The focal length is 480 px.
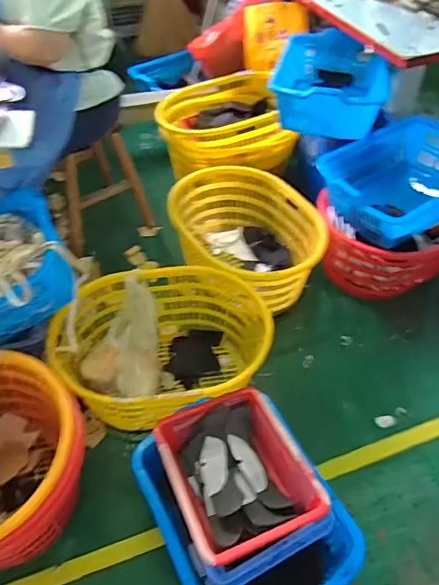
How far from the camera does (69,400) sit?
1.148m

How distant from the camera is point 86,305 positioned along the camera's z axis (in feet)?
5.891

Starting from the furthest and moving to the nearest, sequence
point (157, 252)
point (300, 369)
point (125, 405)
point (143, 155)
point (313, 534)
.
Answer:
point (143, 155) → point (157, 252) → point (300, 369) → point (125, 405) → point (313, 534)

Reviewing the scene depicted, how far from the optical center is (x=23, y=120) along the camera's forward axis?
1.172 metres

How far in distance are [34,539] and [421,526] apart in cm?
99.0

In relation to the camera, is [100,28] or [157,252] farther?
[157,252]

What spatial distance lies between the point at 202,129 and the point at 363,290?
97.4cm

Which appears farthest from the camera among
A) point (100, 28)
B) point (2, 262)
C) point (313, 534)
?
point (100, 28)

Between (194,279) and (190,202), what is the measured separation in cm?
48.6

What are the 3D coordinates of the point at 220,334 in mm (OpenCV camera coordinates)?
(2, 144, 1648)

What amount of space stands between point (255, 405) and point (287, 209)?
864 millimetres

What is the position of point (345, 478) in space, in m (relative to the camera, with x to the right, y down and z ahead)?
(0.345, 0.510, 1.313)

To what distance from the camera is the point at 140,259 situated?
199.4 cm

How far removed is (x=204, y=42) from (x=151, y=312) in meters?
1.557

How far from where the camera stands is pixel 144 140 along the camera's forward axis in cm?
281.3

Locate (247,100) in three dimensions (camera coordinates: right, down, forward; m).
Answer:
(0.135, -0.915, 2.309)

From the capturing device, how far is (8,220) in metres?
1.407

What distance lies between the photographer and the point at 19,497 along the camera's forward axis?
4.038 ft

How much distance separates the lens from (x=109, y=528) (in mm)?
1433

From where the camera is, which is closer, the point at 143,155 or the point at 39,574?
the point at 39,574

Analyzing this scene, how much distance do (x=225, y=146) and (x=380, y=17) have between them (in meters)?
0.763

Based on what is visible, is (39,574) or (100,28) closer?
(39,574)

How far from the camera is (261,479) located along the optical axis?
3.812 ft
